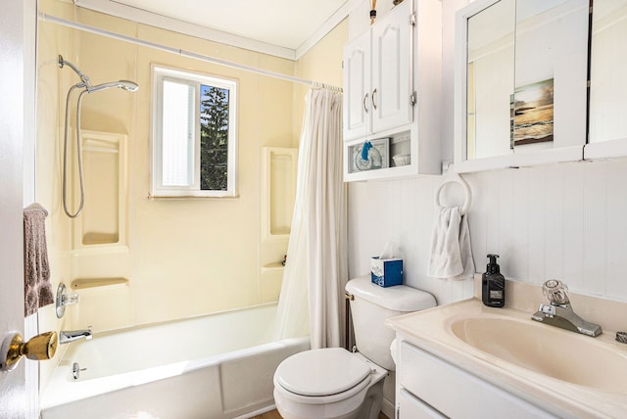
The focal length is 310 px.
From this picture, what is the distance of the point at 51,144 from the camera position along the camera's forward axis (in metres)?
1.65

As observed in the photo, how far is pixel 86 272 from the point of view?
210 centimetres

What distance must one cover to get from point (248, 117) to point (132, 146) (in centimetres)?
91

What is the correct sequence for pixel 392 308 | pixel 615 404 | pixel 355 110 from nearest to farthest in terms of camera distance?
1. pixel 615 404
2. pixel 392 308
3. pixel 355 110

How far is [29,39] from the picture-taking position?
1.28 m

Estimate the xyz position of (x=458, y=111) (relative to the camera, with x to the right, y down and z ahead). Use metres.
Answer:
(0.57, -0.39, 1.22)

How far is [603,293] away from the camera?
0.98m

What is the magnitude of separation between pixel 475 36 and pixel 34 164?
1920 mm

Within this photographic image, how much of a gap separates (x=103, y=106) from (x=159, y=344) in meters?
1.69

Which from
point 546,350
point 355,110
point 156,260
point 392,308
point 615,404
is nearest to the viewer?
point 615,404

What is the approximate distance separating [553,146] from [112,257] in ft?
8.26

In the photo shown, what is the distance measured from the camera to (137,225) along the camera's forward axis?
2244 millimetres

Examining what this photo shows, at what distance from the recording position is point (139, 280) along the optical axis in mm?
2250

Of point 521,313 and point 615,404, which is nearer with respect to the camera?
point 615,404

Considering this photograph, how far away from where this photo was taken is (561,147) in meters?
0.93

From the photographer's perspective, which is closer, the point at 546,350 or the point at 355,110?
the point at 546,350

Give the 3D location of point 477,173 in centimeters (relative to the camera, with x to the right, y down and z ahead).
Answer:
(70, -15, 133)

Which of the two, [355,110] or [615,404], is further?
[355,110]

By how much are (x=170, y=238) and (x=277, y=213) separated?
886 millimetres

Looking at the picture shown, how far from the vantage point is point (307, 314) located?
2.02 metres

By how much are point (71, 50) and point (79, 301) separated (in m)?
1.61

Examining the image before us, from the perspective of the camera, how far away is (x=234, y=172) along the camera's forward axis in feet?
8.50

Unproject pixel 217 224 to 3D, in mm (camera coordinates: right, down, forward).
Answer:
(-778, 124, 2527)
